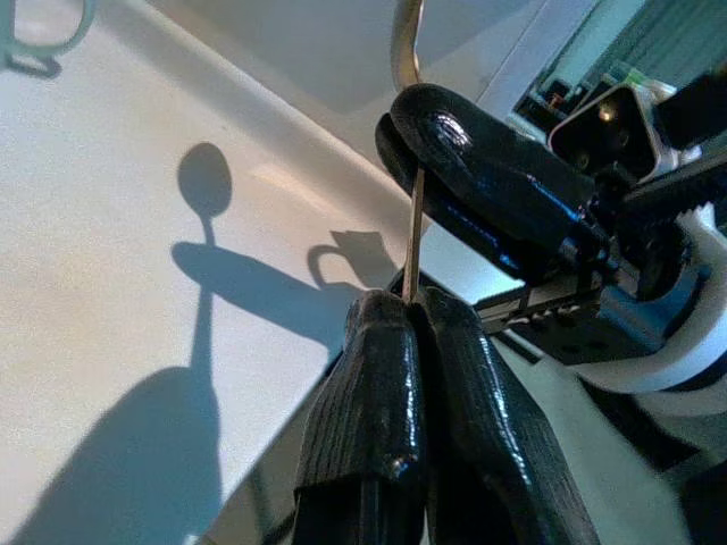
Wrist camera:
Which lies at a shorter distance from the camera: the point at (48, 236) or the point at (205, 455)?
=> the point at (205, 455)
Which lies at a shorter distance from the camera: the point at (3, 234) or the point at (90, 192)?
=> the point at (3, 234)
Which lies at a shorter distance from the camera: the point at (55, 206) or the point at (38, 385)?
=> the point at (38, 385)
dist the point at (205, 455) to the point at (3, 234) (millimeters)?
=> around 109 millimeters
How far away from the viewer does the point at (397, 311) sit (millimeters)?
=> around 84 millimeters
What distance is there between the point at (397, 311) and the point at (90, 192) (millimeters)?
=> around 180 millimeters
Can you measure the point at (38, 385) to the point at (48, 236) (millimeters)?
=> around 66 millimeters
